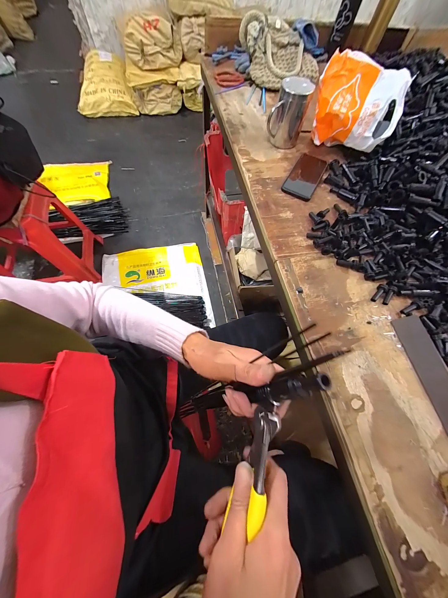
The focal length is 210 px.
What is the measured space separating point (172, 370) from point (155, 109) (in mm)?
2191

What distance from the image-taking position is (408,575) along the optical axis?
9.77 inches

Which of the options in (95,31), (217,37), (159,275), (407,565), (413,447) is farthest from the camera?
(95,31)

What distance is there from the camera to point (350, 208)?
1.613ft

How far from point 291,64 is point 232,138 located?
396 mm

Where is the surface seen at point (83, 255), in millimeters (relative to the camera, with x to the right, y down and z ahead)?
(-763, -239, 1133)

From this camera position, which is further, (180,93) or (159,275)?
(180,93)

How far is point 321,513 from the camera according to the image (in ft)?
1.045

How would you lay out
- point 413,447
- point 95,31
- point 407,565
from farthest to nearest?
point 95,31, point 413,447, point 407,565

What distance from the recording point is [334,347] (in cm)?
36.0

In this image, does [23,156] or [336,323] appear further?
[23,156]

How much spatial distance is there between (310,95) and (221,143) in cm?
56.9

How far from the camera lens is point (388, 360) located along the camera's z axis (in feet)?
1.161

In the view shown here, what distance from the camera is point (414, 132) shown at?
534 mm

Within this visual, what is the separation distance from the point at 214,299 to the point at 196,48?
5.950ft

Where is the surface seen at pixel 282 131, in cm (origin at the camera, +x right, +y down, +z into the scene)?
(16.1, -45.8, 57.1)

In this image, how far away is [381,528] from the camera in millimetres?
265

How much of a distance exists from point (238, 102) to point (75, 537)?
3.046 feet

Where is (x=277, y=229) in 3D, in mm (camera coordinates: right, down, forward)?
(117, -152, 456)

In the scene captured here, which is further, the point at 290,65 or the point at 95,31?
the point at 95,31

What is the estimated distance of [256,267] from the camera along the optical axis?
0.937m

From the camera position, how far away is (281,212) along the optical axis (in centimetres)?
47.6

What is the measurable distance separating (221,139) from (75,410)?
110.0cm
